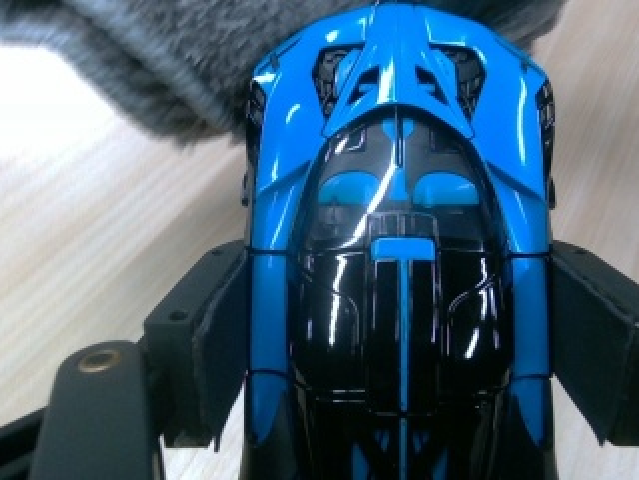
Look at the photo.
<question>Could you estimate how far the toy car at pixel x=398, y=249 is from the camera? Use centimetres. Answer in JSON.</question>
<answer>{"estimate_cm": 7.3}</answer>
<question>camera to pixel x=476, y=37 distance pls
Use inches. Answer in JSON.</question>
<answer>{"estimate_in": 3.2}</answer>
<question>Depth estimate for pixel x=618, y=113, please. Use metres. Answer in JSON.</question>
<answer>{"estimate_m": 0.237}</answer>
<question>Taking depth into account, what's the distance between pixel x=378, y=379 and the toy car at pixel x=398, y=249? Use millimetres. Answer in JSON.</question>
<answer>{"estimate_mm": 22}</answer>
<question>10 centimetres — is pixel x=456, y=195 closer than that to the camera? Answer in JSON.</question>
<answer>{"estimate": true}</answer>
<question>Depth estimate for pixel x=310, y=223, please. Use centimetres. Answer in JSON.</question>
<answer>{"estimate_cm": 7.8}</answer>
